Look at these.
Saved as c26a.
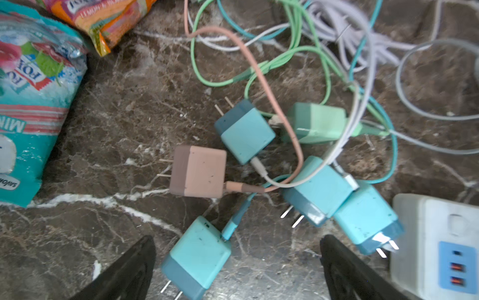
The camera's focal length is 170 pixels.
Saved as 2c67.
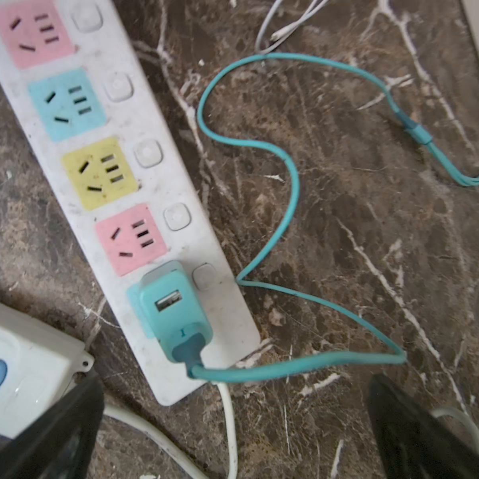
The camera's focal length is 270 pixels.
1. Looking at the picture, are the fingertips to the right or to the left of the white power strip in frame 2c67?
right
